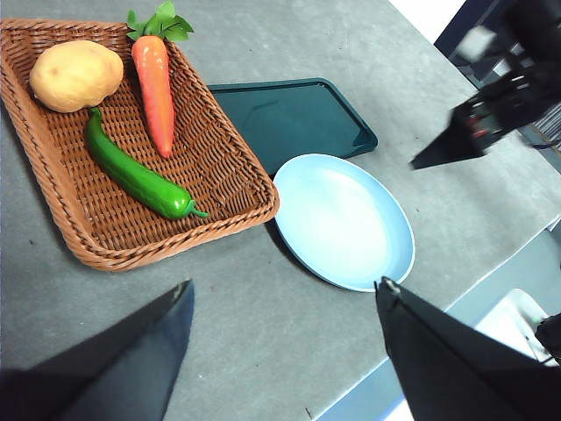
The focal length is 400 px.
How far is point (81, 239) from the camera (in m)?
0.292
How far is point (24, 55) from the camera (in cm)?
40.0
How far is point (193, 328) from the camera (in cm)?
35.3
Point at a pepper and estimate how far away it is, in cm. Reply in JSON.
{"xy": [136, 175], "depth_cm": 37.1}
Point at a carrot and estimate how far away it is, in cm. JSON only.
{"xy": [155, 83], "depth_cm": 43.3}
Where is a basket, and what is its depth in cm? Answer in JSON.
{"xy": [77, 235], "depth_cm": 29.3}
